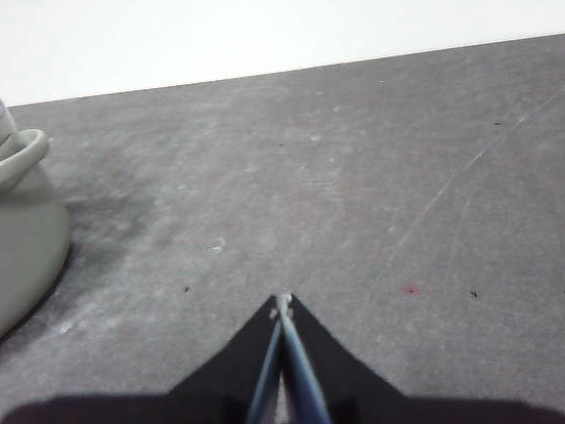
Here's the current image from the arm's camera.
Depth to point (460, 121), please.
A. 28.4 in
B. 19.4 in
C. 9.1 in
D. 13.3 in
B.

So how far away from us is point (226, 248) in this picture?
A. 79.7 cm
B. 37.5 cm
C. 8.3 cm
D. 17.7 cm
B.

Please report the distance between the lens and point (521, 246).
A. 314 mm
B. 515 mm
A.

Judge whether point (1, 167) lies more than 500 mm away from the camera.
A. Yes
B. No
B.

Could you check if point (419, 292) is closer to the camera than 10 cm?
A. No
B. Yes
A.

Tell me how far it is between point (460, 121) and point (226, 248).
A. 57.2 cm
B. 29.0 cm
B.

